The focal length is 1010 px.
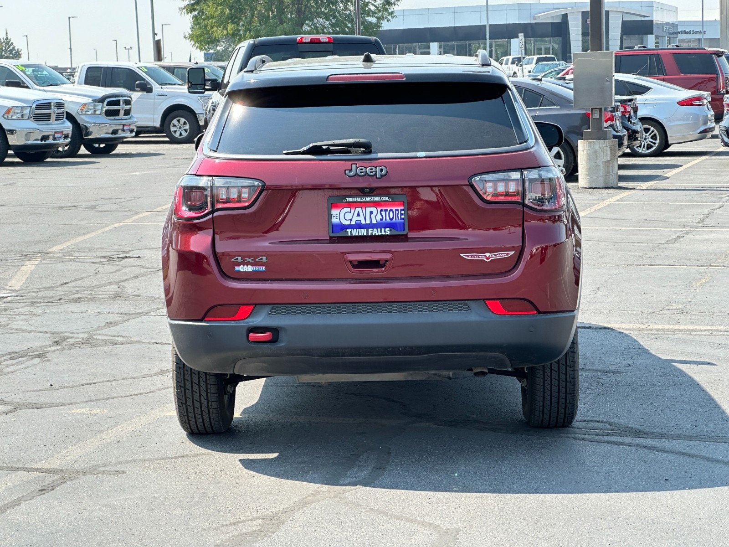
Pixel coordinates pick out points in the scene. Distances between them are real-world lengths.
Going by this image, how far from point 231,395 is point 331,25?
49411mm

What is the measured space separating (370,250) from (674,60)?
75.0 feet

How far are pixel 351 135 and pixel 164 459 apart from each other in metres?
1.67

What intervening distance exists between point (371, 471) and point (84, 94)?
65.7 ft

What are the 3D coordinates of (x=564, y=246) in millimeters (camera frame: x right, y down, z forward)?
(840, -112, 4234)

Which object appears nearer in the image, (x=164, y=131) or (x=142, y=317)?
(x=142, y=317)

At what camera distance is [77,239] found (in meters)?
11.3

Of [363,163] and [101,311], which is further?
[101,311]

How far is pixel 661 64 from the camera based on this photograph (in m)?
25.0

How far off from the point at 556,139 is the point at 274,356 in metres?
2.66

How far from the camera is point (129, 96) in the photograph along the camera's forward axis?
918 inches

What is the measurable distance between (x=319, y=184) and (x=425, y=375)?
3.08 feet

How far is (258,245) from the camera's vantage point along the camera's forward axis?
412 cm

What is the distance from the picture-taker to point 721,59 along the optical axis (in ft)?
84.0

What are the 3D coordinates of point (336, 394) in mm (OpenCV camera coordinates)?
(-151, 664, 5527)

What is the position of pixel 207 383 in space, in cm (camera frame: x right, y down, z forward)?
(-72, 50, 459)

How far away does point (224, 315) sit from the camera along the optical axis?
4172 millimetres

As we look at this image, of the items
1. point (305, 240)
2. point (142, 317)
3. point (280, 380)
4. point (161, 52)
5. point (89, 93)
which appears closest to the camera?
point (305, 240)

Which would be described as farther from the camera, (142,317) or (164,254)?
(142,317)

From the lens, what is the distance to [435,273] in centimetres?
409

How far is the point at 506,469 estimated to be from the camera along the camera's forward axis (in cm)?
430

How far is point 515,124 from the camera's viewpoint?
14.3 feet

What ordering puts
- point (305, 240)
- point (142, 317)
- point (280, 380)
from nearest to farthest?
point (305, 240), point (280, 380), point (142, 317)
